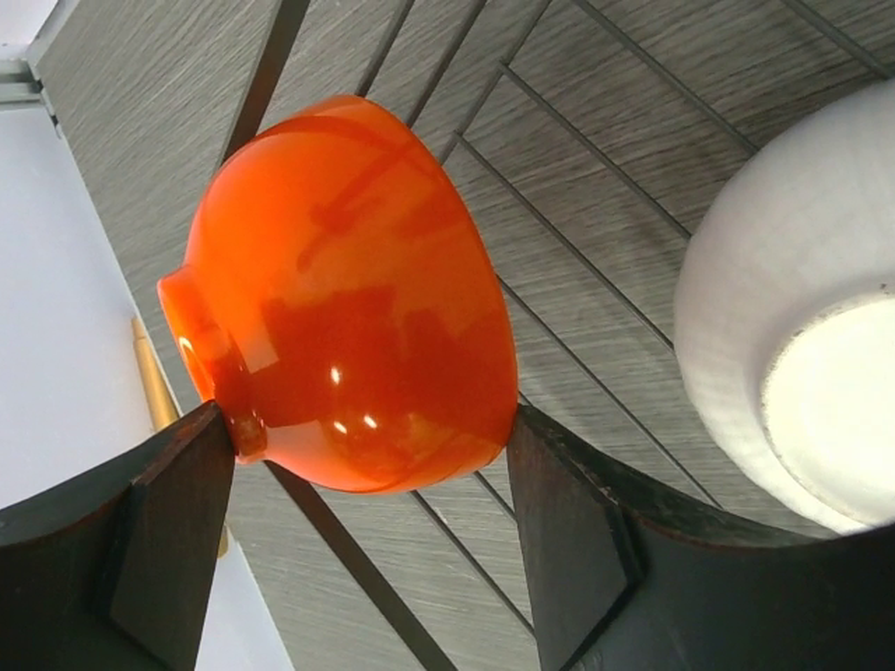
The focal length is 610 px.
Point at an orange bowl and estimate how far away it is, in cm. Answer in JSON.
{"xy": [332, 297], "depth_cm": 11.7}
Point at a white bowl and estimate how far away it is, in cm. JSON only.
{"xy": [825, 287], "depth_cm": 11.5}
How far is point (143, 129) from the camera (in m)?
0.394
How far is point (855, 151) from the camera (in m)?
0.117
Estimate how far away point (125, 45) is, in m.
0.376
